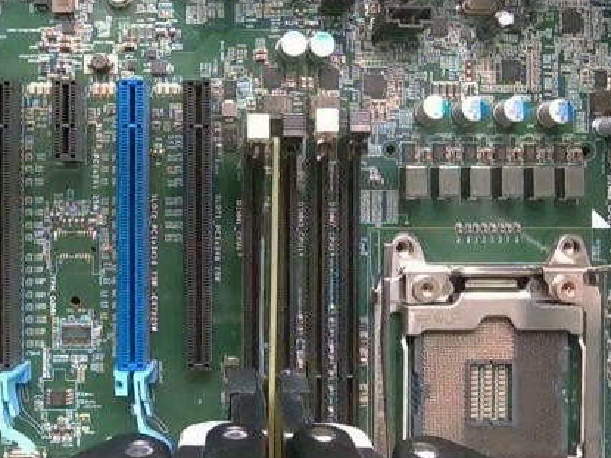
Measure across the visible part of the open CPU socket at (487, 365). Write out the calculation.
Real size ≈ 7.6 cm
Edge pixels: (377, 365), (600, 367)
Size in the image = √((600 − 377)² + (367 − 365)²) = 223 px
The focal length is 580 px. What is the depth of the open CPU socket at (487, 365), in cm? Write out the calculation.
Distance from the camera = focal length × real size ÷ size in the image = 580 × 7.6 ÷ 223 = 19.8 cm
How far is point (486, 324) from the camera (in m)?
0.189
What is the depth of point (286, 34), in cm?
18.4
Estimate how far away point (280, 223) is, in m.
0.188
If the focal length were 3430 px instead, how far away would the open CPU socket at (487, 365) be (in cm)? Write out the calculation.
Distance from the camera = focal length × real size ÷ size in the image = 3430 × 7.6 ÷ 223 = 116.9 cm
